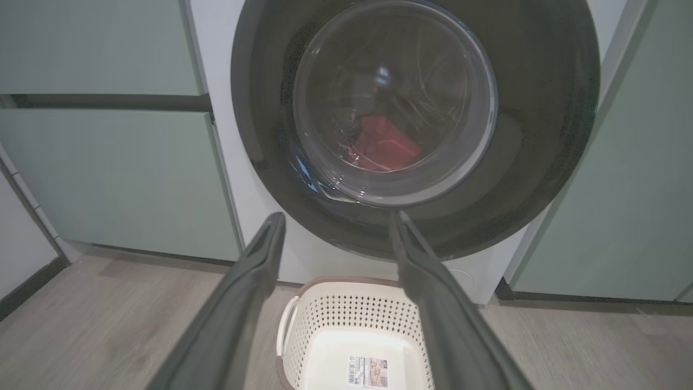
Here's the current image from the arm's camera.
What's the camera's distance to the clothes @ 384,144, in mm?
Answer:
approx. 482mm
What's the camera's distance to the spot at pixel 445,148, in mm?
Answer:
approx. 455mm
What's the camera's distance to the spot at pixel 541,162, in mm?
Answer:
approx. 336mm
